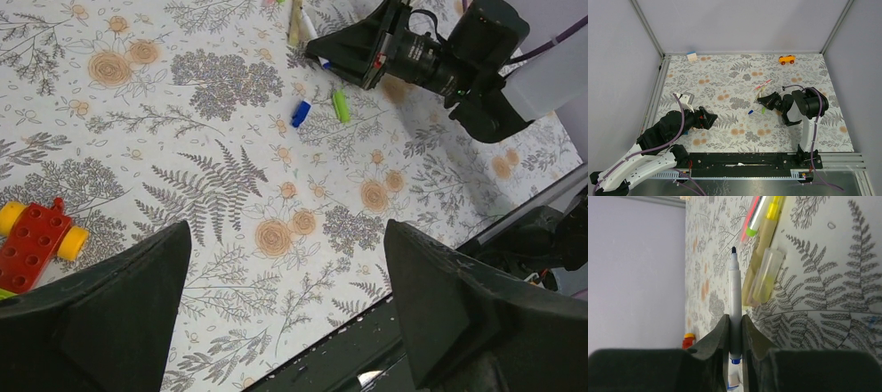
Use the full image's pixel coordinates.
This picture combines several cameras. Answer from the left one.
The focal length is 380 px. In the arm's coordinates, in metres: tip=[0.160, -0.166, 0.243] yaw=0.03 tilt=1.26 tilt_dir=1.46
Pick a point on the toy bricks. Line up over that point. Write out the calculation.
Toy bricks: pixel (31, 243)
Going straight down, the gripper lands at: (183, 284)
Offset right in the picture ≈ -0.121 m
Offset up in the picture ≈ 0.021 m
Picture right, in the arm's axes = (cos(yaw), sin(yaw)) = (cos(0.03), sin(0.03)) = (1.000, 0.030)
Picture up, in the arm's axes = (-sin(yaw), cos(yaw)) = (-0.030, 1.000)
Move = offset right × picture right + offset up × picture up = -0.121 × (1.000, 0.030) + 0.021 × (-0.030, 1.000) = (-0.122, 0.017) m
New position = tip + move = (0.160, -0.166) + (-0.122, 0.017) = (0.038, -0.149) m
Distance to move = √((-0.122)² + 0.017²) = 0.123 m
Lined up before moving (within 0.02 m)? 0.123 ≥ 0.02, so no
